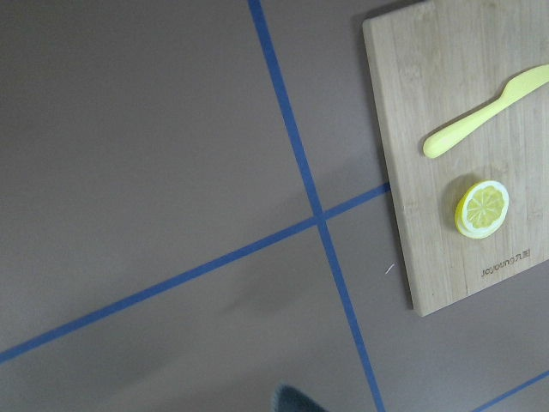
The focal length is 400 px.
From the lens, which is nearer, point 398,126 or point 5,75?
point 5,75

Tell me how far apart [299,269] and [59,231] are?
0.765ft

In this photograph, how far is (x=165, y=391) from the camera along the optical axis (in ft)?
1.416

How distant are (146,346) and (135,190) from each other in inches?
6.54

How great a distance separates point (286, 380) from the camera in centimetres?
47.2

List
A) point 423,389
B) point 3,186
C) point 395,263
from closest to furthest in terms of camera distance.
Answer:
1. point 3,186
2. point 395,263
3. point 423,389

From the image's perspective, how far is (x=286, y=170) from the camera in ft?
1.267

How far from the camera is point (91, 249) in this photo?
0.362 metres

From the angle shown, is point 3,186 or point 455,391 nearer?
point 3,186

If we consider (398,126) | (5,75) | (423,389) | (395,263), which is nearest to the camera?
(5,75)

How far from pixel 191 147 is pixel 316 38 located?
0.146 metres

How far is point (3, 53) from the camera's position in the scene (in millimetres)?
298

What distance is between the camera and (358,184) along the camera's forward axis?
0.411 m

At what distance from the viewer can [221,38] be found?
334 millimetres

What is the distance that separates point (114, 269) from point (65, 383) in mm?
134

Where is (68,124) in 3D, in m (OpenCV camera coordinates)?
(-0.168, -0.069, 0.325)

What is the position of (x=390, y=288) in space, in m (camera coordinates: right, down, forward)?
(0.135, 0.094, 0.467)

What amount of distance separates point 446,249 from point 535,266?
16.5cm

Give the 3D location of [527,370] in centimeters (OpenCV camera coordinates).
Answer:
(37.1, 23.9, 58.4)

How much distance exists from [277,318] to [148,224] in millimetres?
174

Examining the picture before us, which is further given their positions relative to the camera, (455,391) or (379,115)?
(455,391)

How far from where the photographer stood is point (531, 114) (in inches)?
16.52

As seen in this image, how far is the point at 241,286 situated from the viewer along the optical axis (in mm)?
415
